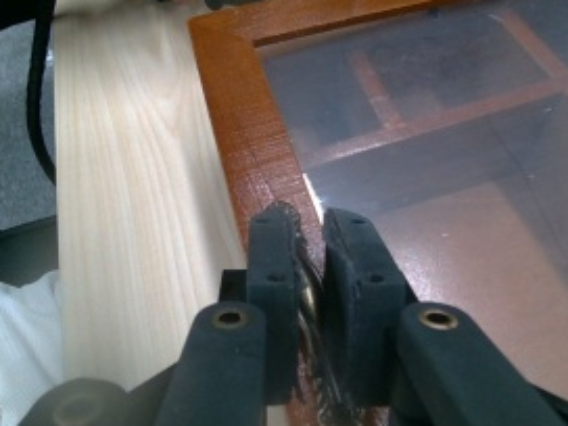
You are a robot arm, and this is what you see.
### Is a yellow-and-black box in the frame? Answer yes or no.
no

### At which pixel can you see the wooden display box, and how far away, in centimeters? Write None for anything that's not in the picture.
(237, 103), 17.8 centimetres

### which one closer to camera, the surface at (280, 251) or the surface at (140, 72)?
The surface at (280, 251) is closer.

